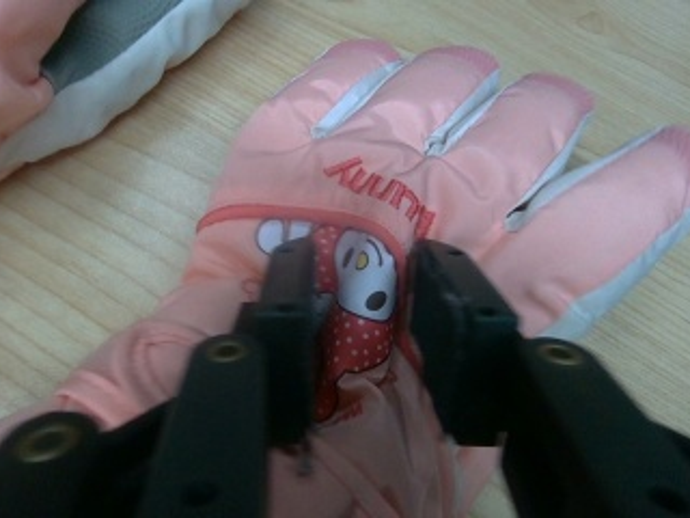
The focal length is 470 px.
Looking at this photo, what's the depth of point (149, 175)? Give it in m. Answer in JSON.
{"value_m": 0.133}
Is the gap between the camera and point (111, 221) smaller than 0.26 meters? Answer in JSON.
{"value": true}
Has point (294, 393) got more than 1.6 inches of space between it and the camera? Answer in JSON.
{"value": true}
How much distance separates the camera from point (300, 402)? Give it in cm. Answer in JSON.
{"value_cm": 7.5}
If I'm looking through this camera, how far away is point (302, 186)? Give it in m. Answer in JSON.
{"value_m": 0.110}
